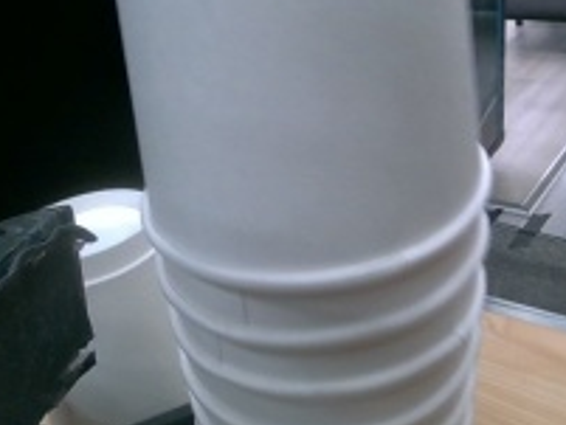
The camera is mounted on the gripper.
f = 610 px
Operator: how far between the spot at pixel column 40, row 105 and the spot at pixel column 229, row 268
Answer in centimeters.
Robot: 114.2 cm
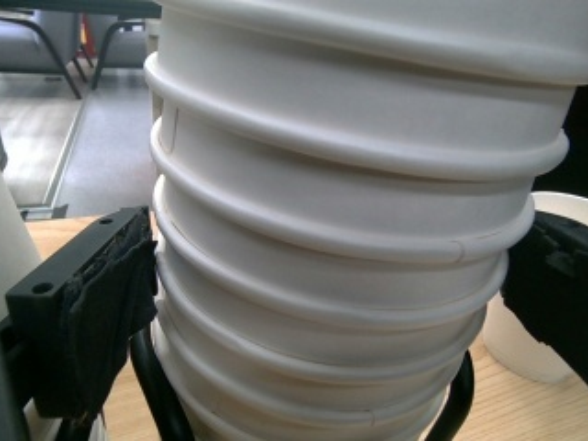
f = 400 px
Operator: how far between the spot at pixel column 24, row 342 and the spot at pixel column 372, row 171
Answer in centimeters.
Robot: 5.9 cm
